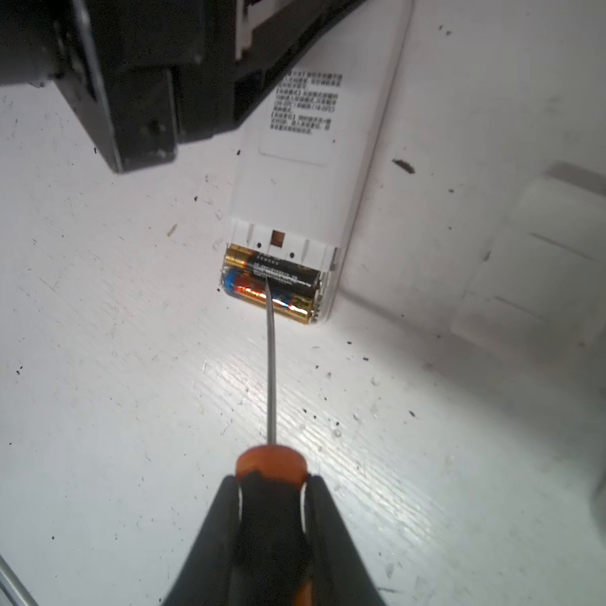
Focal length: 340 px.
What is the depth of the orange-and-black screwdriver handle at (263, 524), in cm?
7.7
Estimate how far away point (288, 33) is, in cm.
9.5
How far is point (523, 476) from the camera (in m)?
0.126
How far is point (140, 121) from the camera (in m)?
0.064
